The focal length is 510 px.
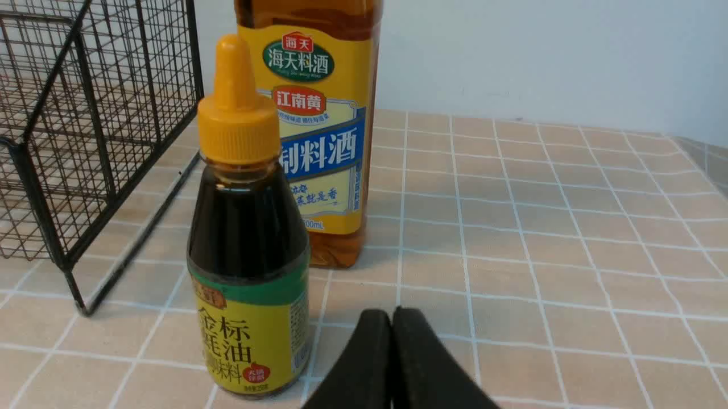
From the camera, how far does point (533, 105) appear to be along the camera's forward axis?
1.917 ft

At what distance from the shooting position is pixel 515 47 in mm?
548

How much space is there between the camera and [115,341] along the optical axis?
306mm

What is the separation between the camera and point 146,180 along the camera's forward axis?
0.445m

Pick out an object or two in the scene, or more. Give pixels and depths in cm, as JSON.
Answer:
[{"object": "amber bottle", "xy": [318, 130], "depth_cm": 30.1}, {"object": "small bottle", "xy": [251, 256], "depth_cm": 22.0}]

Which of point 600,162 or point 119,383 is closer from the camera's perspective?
point 119,383

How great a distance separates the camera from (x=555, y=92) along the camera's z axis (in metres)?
0.575

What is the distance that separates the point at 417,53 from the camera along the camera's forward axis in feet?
1.830

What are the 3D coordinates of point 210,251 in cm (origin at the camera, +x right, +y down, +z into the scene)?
(-7.0, 1.6, 21.9)

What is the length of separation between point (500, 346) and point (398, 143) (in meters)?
0.266

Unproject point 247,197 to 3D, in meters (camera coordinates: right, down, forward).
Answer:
(-0.052, -0.007, 0.211)

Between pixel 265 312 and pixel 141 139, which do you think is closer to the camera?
pixel 265 312

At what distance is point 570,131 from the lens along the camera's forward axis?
58.2cm

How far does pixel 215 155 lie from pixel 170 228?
218mm

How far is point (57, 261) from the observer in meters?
0.288

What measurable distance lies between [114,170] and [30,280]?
121 millimetres

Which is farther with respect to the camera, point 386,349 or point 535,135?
point 535,135

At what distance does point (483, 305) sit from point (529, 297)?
3.6 cm
